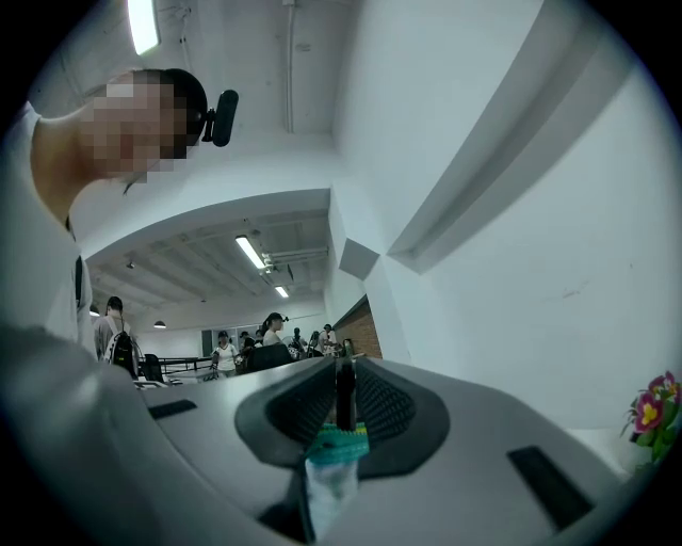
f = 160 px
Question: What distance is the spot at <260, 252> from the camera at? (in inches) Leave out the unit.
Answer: 133.1

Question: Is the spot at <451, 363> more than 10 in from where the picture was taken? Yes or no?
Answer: Yes

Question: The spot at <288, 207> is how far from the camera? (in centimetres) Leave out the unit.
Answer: 121.7

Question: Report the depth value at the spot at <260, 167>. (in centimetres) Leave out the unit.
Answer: 115.3

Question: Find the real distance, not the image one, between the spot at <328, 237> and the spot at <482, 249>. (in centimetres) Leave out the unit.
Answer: 271.0

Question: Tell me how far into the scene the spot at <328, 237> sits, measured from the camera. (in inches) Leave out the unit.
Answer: 117.0

